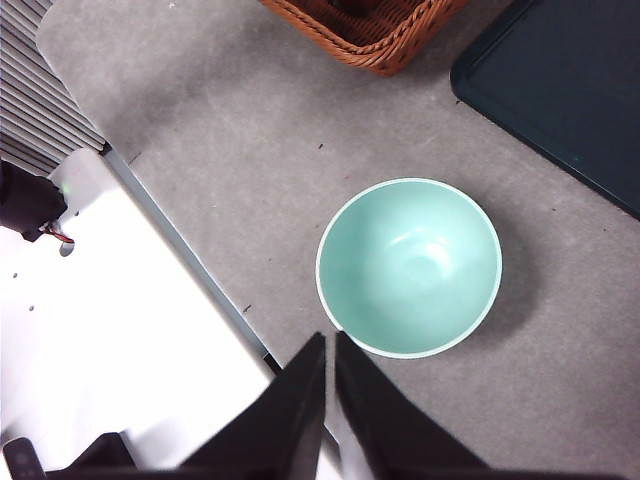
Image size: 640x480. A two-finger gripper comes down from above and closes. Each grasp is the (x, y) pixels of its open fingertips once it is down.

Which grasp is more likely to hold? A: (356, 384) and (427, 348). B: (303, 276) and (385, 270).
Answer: B

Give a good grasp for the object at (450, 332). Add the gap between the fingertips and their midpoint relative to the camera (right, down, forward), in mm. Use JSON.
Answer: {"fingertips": [[324, 325], [389, 285]], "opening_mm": 56, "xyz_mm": [21, 48, 326]}

